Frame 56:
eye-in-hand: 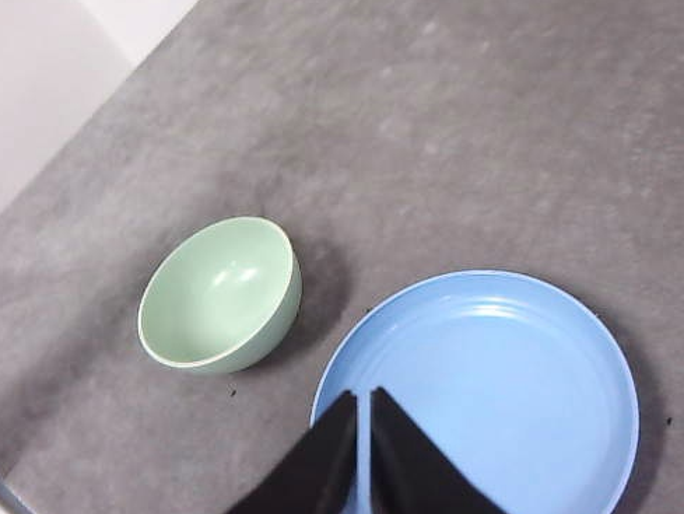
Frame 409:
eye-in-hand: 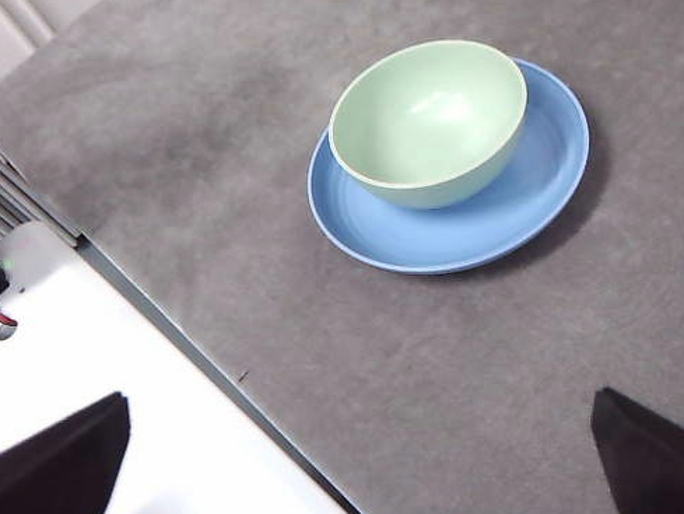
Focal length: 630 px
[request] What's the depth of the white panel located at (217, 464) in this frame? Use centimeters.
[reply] about 39.3 cm
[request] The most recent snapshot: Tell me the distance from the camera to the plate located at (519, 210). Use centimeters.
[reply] about 41.8 cm
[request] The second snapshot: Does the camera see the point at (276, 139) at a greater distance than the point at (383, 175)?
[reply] yes
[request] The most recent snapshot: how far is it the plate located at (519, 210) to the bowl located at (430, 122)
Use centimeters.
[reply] about 10.5 cm
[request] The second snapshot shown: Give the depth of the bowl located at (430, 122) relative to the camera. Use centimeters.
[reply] about 47.6 cm
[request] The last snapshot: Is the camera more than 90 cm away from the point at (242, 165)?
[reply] no
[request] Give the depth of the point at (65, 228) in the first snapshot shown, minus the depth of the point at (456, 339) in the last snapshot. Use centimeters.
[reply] 33.0 cm
